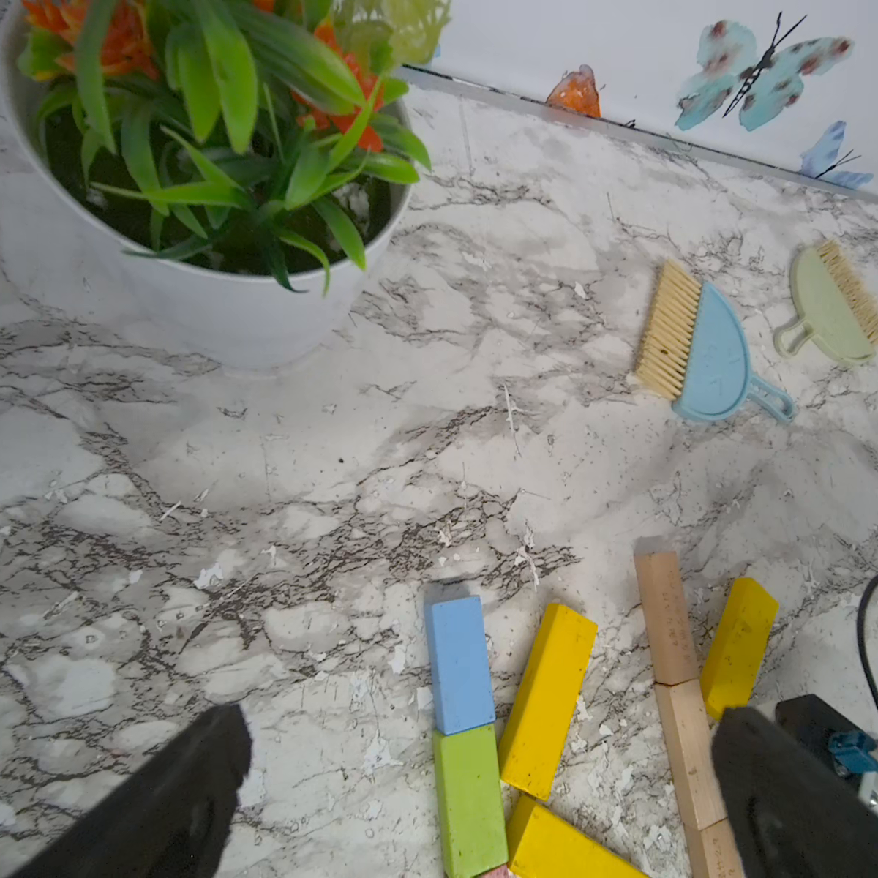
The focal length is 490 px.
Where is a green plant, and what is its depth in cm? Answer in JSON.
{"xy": [248, 187], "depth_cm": 13.6}
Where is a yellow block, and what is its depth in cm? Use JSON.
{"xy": [541, 718], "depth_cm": 26.6}
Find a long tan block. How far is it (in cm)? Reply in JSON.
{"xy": [658, 568], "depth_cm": 32.0}
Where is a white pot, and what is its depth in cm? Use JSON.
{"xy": [238, 318], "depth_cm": 18.3}
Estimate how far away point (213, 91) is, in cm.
10.0
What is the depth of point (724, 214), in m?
0.46
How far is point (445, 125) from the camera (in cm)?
35.5
